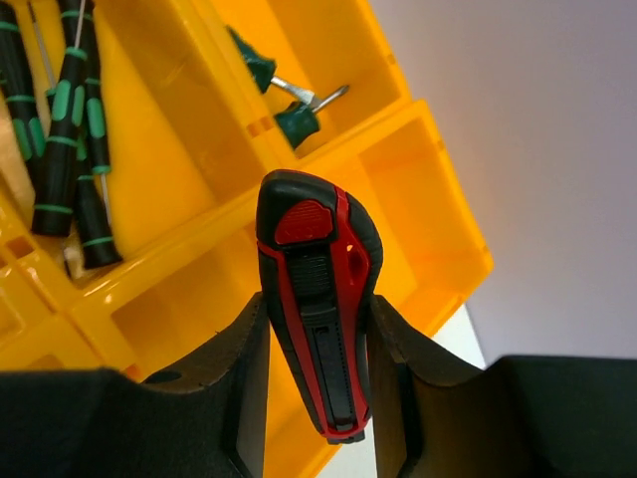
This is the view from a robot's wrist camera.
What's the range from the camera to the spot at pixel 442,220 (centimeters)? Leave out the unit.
29.6
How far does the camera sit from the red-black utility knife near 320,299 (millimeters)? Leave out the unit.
124
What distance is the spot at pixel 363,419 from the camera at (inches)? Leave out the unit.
6.4
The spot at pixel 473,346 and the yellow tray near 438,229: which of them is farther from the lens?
spot at pixel 473,346
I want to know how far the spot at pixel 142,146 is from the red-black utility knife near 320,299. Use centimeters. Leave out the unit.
17.2
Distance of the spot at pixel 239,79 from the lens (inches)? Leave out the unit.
7.6
